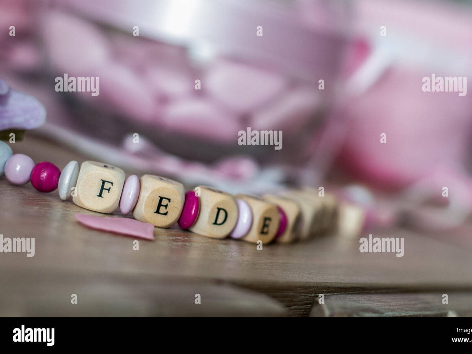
The camera is separated from the small pink object on table near [118, 225] by 15.7 centimetres.
The magenta round bead near [189, 211] has a depth from the camera of 16.9 centimetres.
The 3D distance between the magenta round bead near [189, 211] and the point at [97, 120] comes to 7.7 centimetres.
The point at [201, 111] appears at a camera distance of 22.2 centimetres.
Of the point at [27, 291] and the wooden letter bead near [99, 187], the camera is farther from the wooden letter bead near [99, 187].
In camera coordinates, the light pink round bead near [242, 220] has a depth of 17.6 centimetres.
